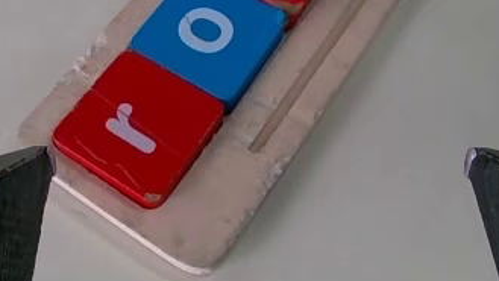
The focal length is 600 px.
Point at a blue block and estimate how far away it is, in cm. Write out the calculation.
Position in the image: (210, 34)
Endpoints: (164, 0), (262, 66)
Apparent size = sqrt((262 - 164)^2 + (66 - 0)^2) = 118 px
True size: about 3.3 cm
Distance = focal length * true size / apparent size = 600 * 3.3 / 118 = 16.8 cm
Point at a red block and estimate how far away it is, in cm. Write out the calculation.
Position in the image: (141, 125)
Endpoints: (89, 91), (193, 162)
Apparent size = sqrt((193 - 89)^2 + (162 - 91)^2) = 126 px
True size: about 3.2 cm
Distance = focal length * true size / apparent size = 600 * 3.2 / 126 = 15.2 cm
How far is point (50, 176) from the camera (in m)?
0.10
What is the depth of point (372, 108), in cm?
16.7
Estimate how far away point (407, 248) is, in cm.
15.1
